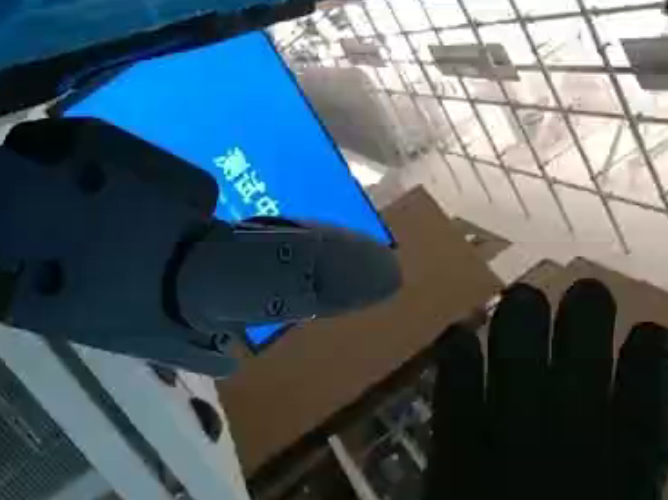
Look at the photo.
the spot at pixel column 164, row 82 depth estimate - 95 centimeters.
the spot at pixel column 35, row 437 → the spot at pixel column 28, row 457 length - 3 centimeters.
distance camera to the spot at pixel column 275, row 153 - 105 centimeters.
